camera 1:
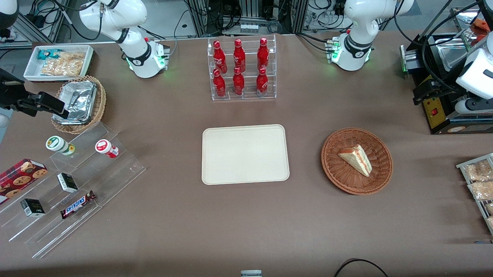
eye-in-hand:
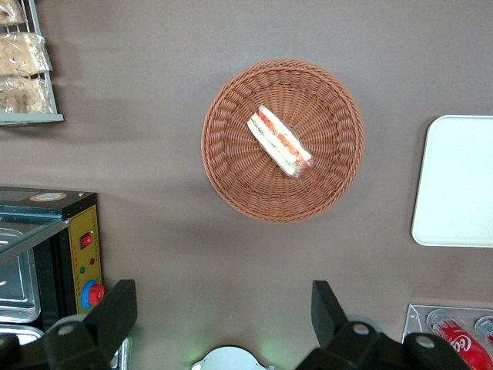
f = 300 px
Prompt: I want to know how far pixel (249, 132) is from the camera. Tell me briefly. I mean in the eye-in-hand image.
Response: I'd estimate 57.3 centimetres.

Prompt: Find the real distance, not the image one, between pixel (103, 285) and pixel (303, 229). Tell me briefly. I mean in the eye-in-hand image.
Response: Roughly 47.7 centimetres.

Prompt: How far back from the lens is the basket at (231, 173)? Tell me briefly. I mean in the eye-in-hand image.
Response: 59.3 centimetres, roughly.

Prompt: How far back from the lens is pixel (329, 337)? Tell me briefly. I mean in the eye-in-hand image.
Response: 11.6 centimetres from the camera.

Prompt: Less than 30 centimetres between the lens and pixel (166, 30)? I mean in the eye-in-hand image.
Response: no

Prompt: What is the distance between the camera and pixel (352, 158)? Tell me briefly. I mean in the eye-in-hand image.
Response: Roughly 54.5 centimetres from the viewpoint.

